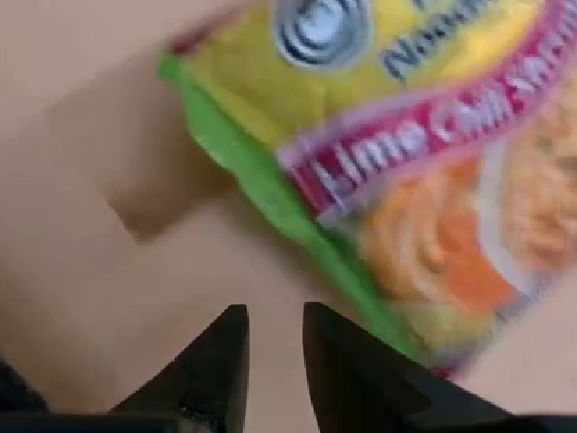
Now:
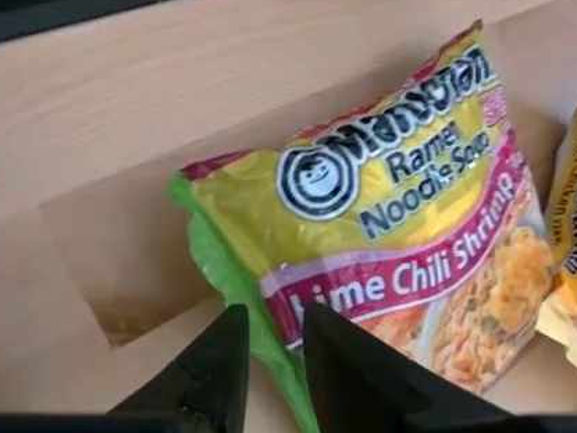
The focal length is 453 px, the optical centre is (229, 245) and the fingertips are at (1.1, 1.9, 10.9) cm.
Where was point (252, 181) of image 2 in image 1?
[246, 43]
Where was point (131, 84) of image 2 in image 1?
out of view
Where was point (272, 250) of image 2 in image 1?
[283, 115]
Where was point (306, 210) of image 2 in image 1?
[315, 63]
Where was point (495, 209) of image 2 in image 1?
[564, 22]
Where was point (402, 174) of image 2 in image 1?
out of view
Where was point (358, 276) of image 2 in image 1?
[387, 126]
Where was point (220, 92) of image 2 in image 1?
out of view
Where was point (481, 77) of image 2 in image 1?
out of view
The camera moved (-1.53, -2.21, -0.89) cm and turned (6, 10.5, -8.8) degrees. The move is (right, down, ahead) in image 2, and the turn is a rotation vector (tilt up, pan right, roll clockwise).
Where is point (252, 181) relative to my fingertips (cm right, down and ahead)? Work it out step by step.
Same point in image 1: (246, 43)
Lens distortion: small
Without the rotation = (246, 43) rotated by (-6, -10.5, 8.8) degrees = (190, 95)
Disparity in y = 95 - 181 = -86 px
Pixels from centre = 95 - 245 = -150 px
Depth = (focal length · move down - pixels from centre · move ahead) / disparity = (453 · (-2.21) - (-150) · (-0.89)) / (-86) = (-1001.13 - 133.5) / (-86) = -1134.63 / (-86) = 13.2 cm
Right of the camera = (x - centre x) · depth / focal length = (252 - 229) · 13.2 / 453 = 0.7 cm
Down from the camera = (y - centre y) · depth / focal length = (181 - 245) · 13.2 / 453 = -1.9 cm
Offset = (right, down, depth) - fingertips = (0.7, -1.9, 13.2) - (1.1, 1.9, 10.9) = (-0.4, -3.8, 2.3) cm
Would the fingertips close on that exact spot? no
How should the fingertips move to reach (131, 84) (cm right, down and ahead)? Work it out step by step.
Same point in image 1: out of view, so can't triangulate
Depth ≈ 13.8 cm
Right of the camera = (x - centre x) · depth / focal length = (131 - 229) · 13.8 / 453 = -3.0 cm
Down from the camera = (y - centre y) · depth / focal length = (84 - 245) · 13.8 / 453 = -4.9 cm
Offset = (right, down, depth) - fingertips = (-3.0, -4.9, 13.8) - (1.1, 1.9, 10.9) = (-4.1, -6.8, 2.9) cm
Would the fingertips close on that exact spot? no
